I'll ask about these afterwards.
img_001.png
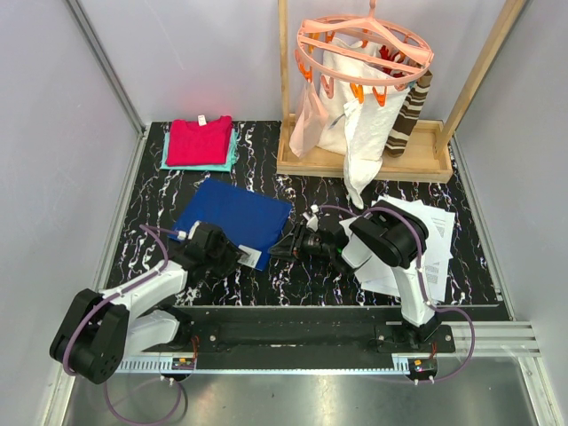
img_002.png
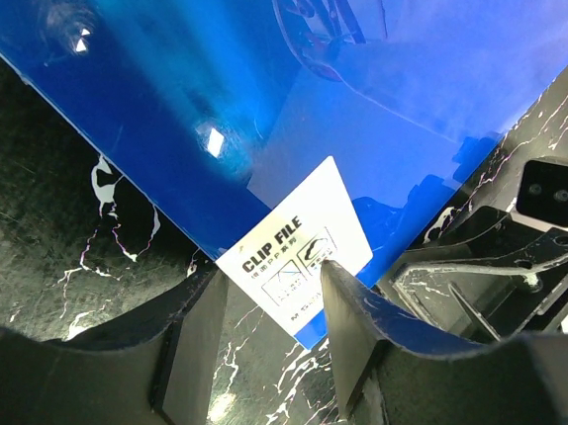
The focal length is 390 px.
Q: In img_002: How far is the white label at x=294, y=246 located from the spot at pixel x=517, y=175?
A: 23.4 centimetres
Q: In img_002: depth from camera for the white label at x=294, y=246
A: 14.6 centimetres
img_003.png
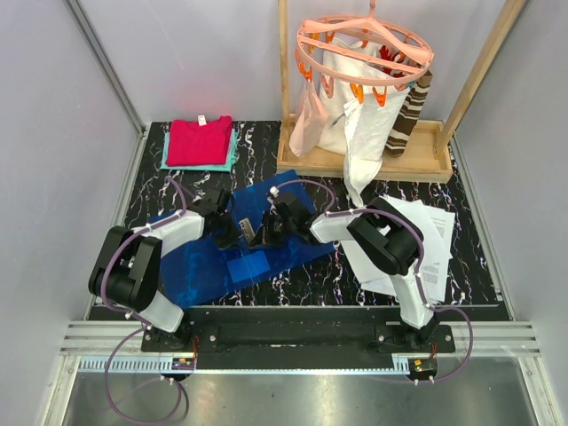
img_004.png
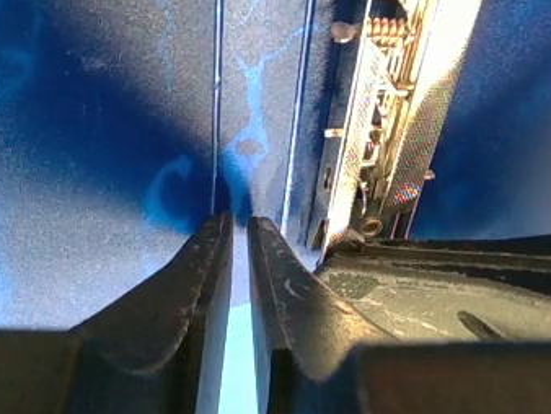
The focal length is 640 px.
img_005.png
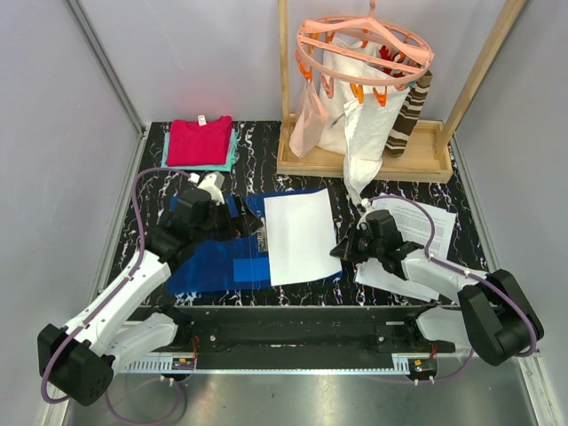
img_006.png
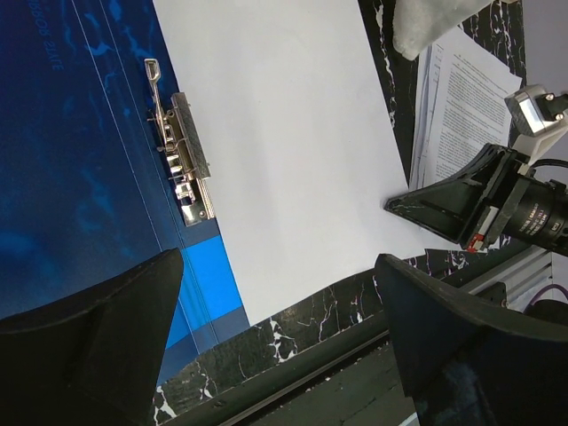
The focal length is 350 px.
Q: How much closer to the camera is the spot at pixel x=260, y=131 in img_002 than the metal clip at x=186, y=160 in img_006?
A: 16.2 centimetres
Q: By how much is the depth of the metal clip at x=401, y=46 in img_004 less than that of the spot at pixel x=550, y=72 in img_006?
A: 49.5 centimetres
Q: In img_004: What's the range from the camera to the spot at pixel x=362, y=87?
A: 13.2 centimetres
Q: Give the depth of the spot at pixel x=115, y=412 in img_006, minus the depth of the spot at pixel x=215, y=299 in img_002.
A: -4.4 centimetres
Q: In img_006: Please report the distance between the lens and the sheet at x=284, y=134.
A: 34.4 centimetres
